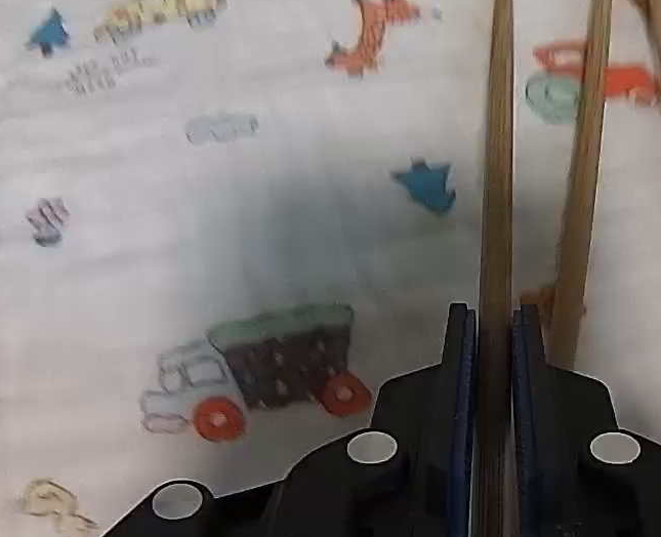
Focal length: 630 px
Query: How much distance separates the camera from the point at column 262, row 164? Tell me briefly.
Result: About 0.173 meters from the camera.
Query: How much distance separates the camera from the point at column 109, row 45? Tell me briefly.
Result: About 0.206 meters from the camera.
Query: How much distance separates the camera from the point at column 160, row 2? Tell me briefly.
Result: About 0.215 meters from the camera.
